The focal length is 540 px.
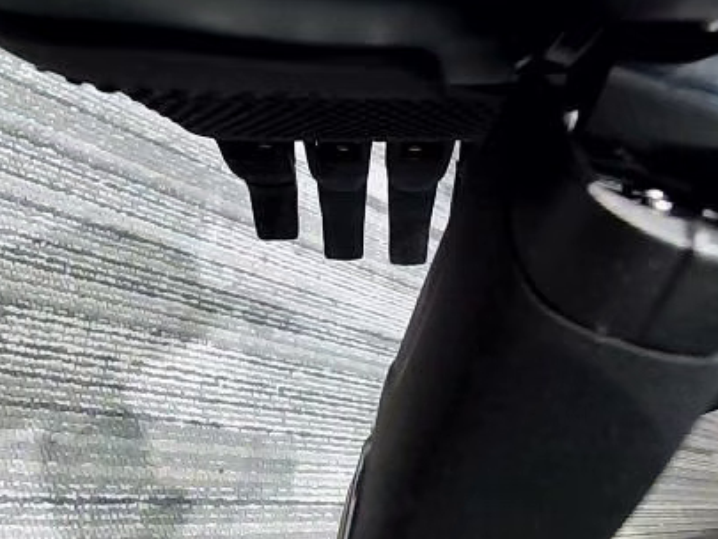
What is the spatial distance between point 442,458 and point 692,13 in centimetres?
5.6

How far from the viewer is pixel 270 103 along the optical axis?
72 mm

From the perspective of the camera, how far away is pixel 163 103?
0.075m

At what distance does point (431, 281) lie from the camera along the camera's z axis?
6.8cm

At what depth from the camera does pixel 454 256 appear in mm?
62

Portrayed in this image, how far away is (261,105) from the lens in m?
0.072

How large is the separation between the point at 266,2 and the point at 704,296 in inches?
2.01

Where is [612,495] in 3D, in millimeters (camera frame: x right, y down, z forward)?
(31, 28, 66)

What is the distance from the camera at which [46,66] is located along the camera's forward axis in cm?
6.4

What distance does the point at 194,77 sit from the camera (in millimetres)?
63

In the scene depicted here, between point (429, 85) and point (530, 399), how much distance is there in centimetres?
3.8

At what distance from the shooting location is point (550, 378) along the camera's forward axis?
0.057 meters

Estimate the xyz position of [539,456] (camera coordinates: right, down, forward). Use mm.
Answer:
(22, 22, 64)

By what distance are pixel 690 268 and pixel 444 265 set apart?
2.6cm

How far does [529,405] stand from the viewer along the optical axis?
6.0cm

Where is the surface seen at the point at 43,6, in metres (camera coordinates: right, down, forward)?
(-0.032, -0.027, 0.055)

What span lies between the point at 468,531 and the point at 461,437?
0.055 ft
